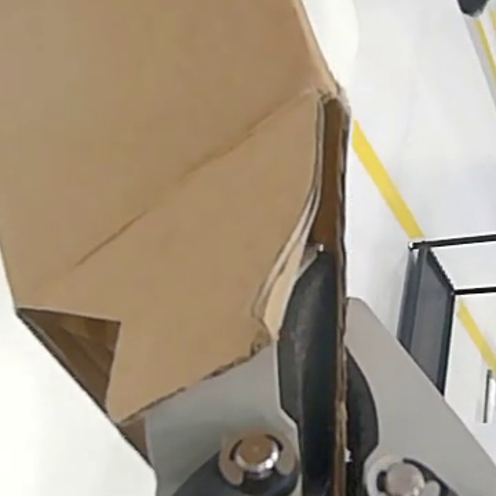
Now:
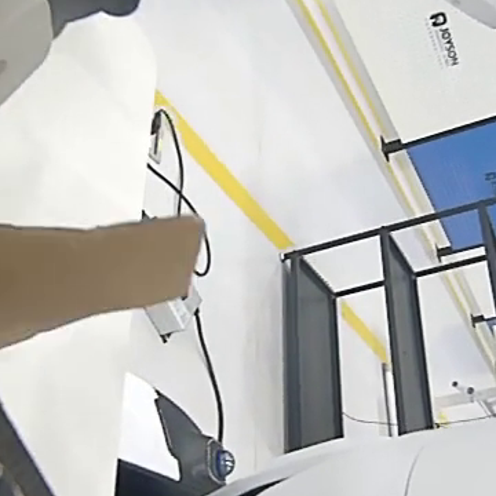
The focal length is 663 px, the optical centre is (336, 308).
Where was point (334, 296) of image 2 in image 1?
[453, 294]
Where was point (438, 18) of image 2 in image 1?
out of view
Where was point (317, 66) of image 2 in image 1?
[473, 63]
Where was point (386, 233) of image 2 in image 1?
out of view
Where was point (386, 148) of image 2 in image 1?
out of view
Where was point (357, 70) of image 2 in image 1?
out of view
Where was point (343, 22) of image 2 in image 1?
out of view
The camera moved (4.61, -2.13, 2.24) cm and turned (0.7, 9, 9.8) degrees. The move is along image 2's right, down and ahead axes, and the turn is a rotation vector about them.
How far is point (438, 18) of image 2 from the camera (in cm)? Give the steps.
In image 1: out of view, so can't triangulate
Depth ≈ 356.2 cm
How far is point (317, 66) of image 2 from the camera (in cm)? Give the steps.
In image 1: (473, 63)
Lens distortion: small
Corrected for the turn = (473, 63) rotated by (-0.7, -9, -9.8) degrees = (325, 65)
Parallax in x = 325 - 317 = 8 px, too small to triangulate
Depth ≈ 337.7 cm
